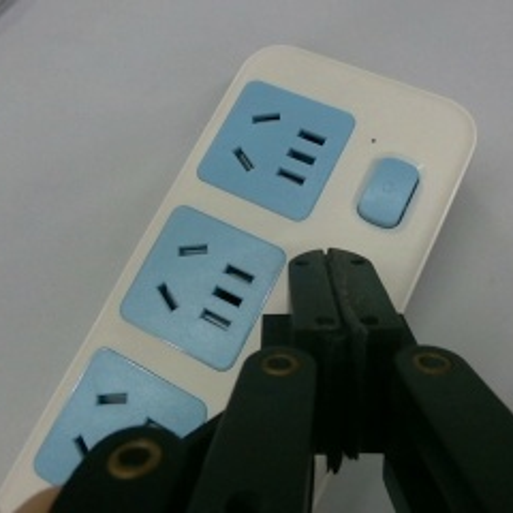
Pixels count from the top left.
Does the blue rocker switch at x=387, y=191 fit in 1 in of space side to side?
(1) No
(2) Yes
2
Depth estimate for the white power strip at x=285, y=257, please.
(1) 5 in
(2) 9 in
1
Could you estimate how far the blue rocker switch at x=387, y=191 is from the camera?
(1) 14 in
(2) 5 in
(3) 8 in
2
